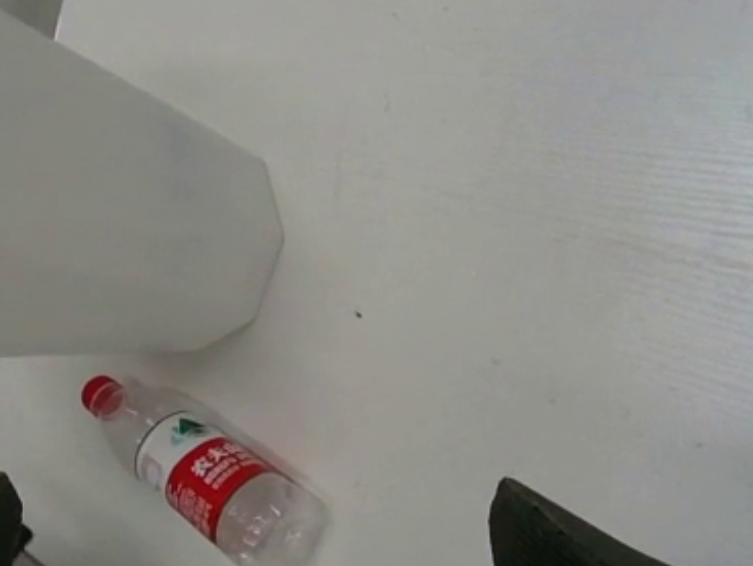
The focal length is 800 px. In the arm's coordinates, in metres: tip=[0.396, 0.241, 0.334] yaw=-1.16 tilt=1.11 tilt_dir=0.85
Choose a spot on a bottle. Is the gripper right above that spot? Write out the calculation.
Bottle: at (266, 520)
Spot straight below the gripper: (693, 465)
Error right in the image ~ -0.238 m
Error up in the image ~ -0.038 m
Image right, in the arm's axes = (cos(yaw), sin(yaw)) = (cos(-1.16), sin(-1.16)) = (0.399, -0.917)
Image up, in the arm's axes = (-sin(yaw), cos(yaw)) = (0.917, 0.399)
Move = error right * image right + error up * image up = -0.238 * (0.399, -0.917) + (-0.038) * (0.917, 0.399) = (-0.130, 0.203) m
Target = tip + move = (0.396, 0.241) + (-0.130, 0.203) = (0.266, 0.444) m
Distance to move = sqrt((-0.130)**2 + 0.203**2) = 0.241 m
Lined up (within 0.02 m)? 0.241 >= 0.02, so no
